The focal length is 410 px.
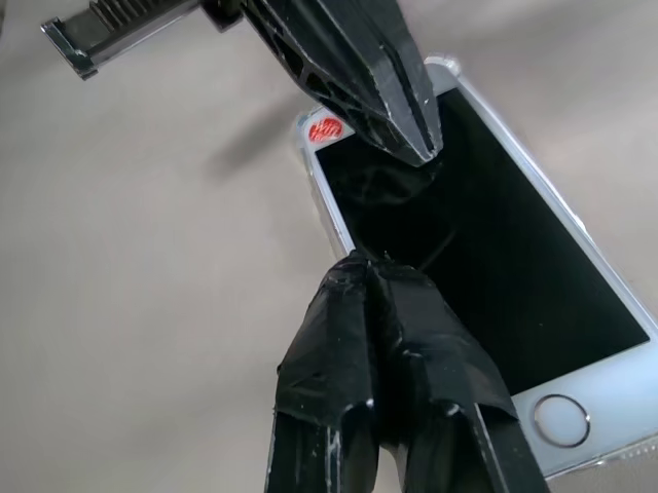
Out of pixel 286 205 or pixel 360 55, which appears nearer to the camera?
pixel 360 55

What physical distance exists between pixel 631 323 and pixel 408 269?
0.05m

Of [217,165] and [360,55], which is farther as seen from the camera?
[217,165]

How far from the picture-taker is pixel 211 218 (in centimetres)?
14.5

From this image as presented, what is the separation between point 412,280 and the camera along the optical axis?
0.251 feet

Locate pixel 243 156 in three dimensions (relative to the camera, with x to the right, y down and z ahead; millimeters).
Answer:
(-30, -33, 151)

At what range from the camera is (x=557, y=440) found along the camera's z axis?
0.08 metres

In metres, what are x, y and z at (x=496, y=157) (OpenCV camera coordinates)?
(0.047, -0.024, 0.111)

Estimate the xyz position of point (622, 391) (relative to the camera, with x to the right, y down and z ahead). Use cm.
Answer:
(6.2, 3.1, 8.4)

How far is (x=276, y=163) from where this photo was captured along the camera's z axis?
14.6cm

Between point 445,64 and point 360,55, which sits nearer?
point 360,55

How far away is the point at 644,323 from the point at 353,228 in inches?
2.81

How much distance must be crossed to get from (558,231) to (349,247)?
5.4 cm

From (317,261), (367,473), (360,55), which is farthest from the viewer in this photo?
(317,261)

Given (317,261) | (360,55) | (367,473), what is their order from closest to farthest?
(367,473) < (360,55) < (317,261)

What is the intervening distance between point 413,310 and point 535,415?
0.143ft

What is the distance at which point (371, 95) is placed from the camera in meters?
0.10

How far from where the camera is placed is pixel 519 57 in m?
0.13

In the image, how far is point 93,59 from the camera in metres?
0.12

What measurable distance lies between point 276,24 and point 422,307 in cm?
8.2

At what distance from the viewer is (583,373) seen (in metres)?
0.09

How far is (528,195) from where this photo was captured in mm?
106

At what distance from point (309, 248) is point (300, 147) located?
0.04m
